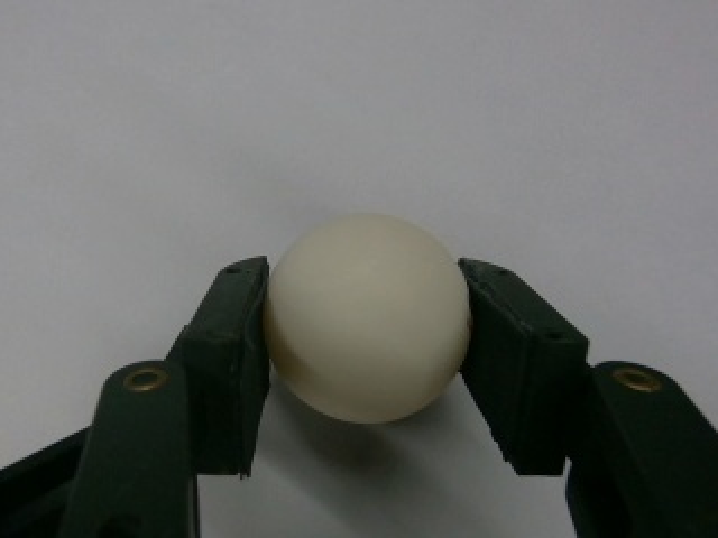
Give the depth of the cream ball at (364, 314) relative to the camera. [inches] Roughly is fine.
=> That's 3 in.
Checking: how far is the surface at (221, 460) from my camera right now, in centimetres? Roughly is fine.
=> 7 cm.
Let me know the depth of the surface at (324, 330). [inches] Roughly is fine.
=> 3 in.
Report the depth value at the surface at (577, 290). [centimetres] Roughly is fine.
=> Estimated at 13 cm.
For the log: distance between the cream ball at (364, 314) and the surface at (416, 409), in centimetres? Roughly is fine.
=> 2 cm or so.
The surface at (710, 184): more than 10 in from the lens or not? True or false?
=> false
